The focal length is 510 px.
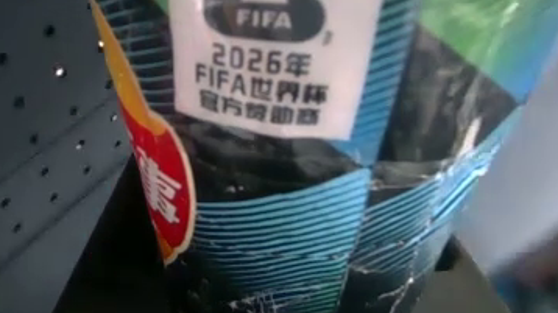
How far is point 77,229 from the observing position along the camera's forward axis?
272mm

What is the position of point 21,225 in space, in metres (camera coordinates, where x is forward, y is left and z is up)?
(0.250, 0.133, -0.036)

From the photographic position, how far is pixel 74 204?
0.922 feet

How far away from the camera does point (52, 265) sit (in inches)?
10.11

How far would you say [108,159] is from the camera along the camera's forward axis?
0.951 ft

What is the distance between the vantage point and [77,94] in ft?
0.790

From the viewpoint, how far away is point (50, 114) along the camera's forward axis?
0.231 meters

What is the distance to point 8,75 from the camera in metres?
0.198

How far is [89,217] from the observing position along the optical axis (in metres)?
0.279

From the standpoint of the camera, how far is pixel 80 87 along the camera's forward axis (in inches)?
9.47
